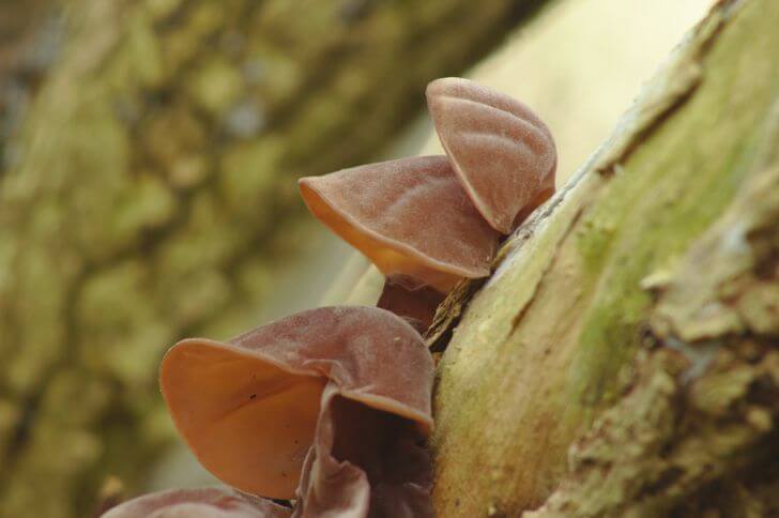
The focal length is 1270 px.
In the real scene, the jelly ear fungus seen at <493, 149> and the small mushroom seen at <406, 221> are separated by 1.7 centimeters, point to point.
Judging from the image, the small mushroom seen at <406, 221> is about 2.9 centimeters long.
